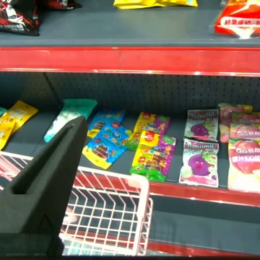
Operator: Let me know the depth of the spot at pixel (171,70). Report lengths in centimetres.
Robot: 35.8 cm.
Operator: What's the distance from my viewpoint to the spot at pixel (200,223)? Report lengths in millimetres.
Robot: 935 mm.
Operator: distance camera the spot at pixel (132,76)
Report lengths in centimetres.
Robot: 80.3 cm.
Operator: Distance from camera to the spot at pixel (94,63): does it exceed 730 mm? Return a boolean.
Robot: False
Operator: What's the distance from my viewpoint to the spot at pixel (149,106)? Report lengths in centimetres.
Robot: 87.5 cm.
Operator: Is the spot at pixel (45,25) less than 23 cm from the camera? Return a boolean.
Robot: False
